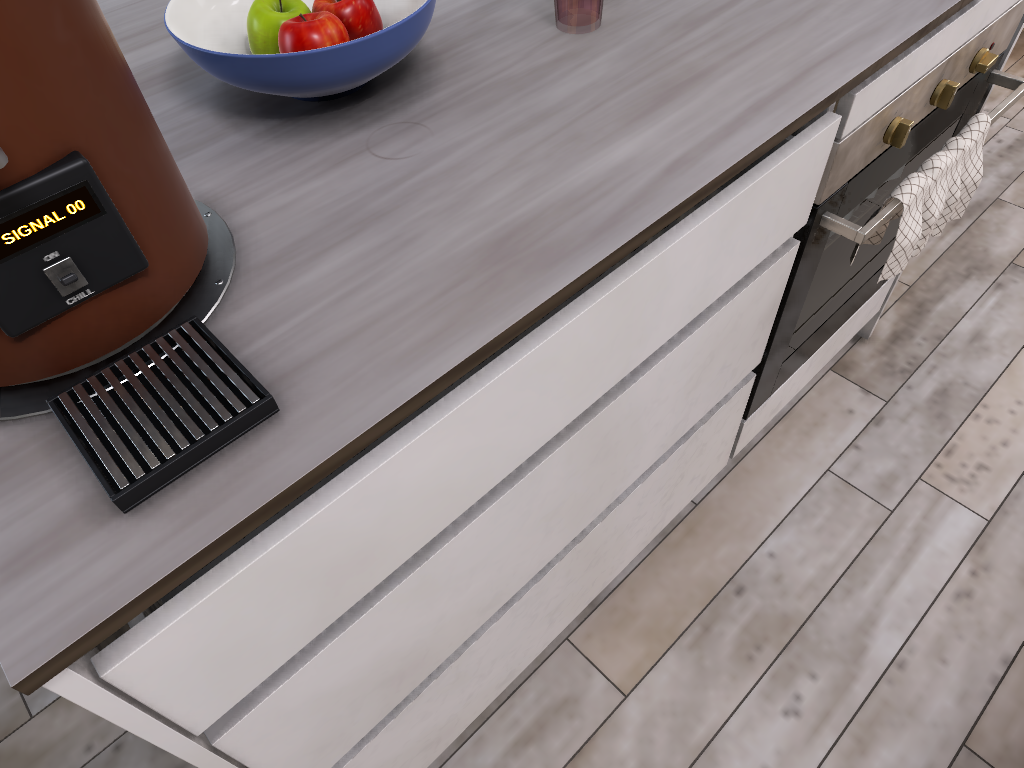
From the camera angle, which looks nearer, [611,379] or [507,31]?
[611,379]

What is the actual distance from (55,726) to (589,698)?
976 millimetres

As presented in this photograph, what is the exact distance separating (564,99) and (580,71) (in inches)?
2.50

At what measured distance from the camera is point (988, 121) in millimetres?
1075

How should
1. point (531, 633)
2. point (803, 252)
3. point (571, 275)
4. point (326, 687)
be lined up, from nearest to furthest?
1. point (571, 275)
2. point (326, 687)
3. point (803, 252)
4. point (531, 633)

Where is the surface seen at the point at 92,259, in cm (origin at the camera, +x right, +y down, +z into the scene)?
(-28.2, -8.4, 46.9)

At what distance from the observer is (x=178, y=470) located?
465 millimetres

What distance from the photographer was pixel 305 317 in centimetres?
56.1

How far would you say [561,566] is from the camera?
102.4 centimetres

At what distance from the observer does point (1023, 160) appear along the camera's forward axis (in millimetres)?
2190

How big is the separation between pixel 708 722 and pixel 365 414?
3.354 feet

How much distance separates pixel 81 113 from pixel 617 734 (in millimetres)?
1190

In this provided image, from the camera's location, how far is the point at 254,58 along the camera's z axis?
25.69 inches

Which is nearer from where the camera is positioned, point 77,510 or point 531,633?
point 77,510

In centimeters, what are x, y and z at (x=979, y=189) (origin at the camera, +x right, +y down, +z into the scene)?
(141.6, -58.9, 211.1)

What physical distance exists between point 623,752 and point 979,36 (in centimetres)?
127.0

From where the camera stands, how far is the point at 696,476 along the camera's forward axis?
1302 millimetres

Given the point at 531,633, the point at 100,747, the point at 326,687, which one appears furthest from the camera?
the point at 100,747

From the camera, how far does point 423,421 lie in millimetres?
580

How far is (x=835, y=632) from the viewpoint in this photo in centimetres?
130.2

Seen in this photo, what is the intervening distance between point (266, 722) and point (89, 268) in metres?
0.438

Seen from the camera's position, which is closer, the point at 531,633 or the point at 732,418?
the point at 531,633

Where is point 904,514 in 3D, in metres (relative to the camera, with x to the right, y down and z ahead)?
(0.814, 0.271, 1.446)
